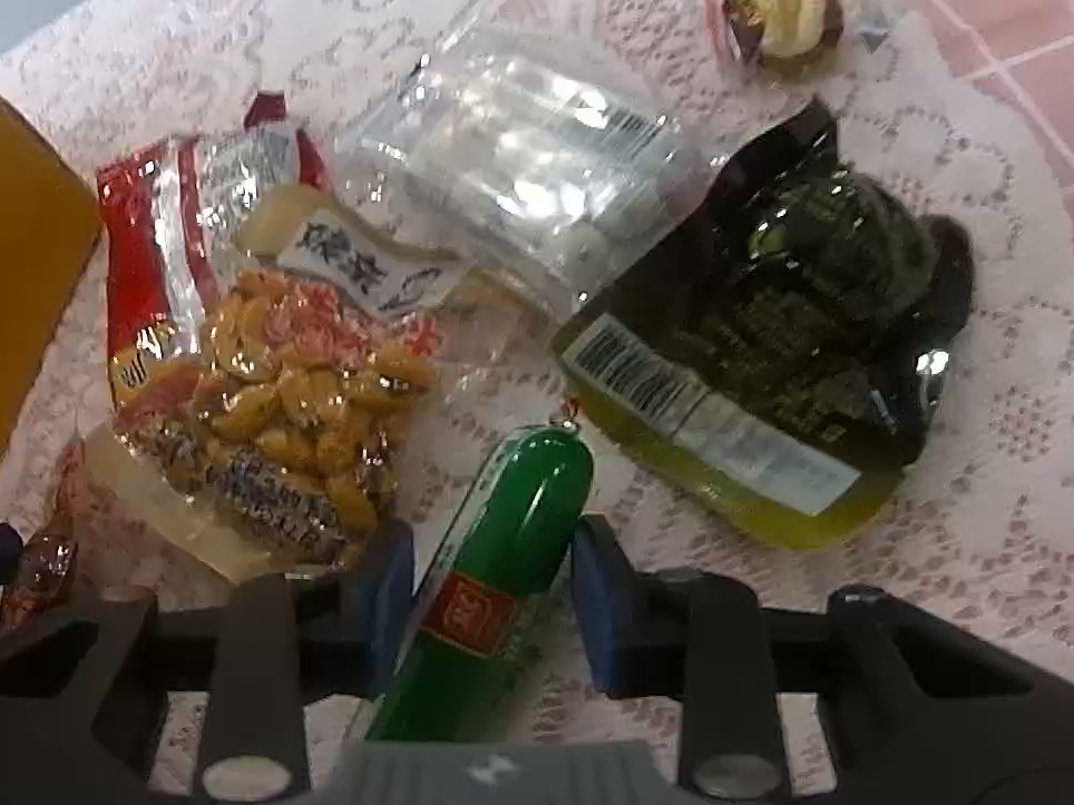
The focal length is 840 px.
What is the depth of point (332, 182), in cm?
25.9
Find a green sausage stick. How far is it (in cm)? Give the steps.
Position in the image: (496, 571)
Opposite edges: (431, 566), (544, 610)
Apparent size = √((544 - 431)² + (610 - 566)²) = 121 px
Actual size ≈ 2.0 cm
Depth = focal length · actual size / apparent size = 840 · 2.0 / 121 = 13.9 cm
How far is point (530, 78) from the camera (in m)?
0.217
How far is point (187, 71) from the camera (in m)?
0.343
